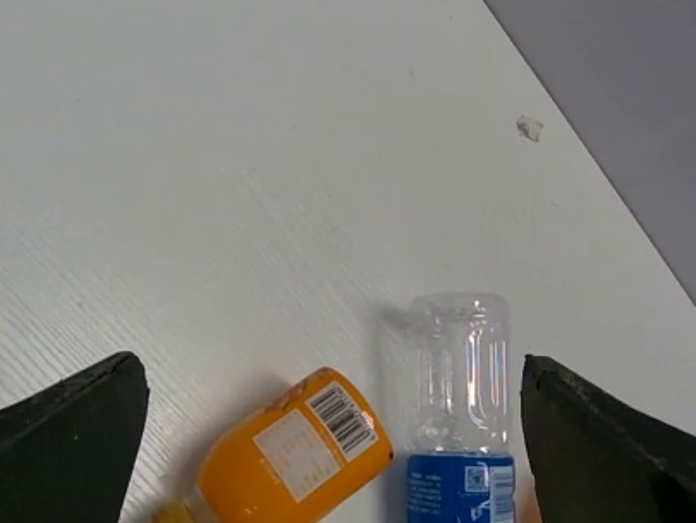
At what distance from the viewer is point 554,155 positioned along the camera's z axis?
586mm

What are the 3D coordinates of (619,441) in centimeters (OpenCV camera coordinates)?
(3.8, 2.5, 9.2)

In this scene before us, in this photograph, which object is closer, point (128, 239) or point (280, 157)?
point (128, 239)

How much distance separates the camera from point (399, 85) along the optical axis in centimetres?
51.2

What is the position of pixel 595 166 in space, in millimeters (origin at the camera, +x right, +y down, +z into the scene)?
(224, -86, 612)

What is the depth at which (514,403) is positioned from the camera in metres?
0.482

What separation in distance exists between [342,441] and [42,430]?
234mm

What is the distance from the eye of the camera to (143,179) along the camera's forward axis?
0.384 meters

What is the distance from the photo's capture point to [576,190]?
1.931ft

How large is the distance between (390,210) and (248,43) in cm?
14.5

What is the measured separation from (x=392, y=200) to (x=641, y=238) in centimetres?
28.0

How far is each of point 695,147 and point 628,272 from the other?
0.117 metres

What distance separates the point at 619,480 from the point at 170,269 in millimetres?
318

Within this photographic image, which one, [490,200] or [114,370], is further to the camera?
[490,200]

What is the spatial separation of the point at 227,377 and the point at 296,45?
0.773ft

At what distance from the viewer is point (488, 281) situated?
1.647 feet

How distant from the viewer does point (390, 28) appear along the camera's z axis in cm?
52.4

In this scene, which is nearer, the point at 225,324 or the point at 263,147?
the point at 225,324

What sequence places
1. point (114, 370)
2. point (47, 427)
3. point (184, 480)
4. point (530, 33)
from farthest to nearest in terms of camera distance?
point (530, 33) → point (184, 480) → point (114, 370) → point (47, 427)

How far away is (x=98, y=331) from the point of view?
347 millimetres

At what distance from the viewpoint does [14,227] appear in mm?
341

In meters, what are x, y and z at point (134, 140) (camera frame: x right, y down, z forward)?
(-0.121, -0.069, 0.389)

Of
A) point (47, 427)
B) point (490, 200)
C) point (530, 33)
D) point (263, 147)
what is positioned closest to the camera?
point (47, 427)
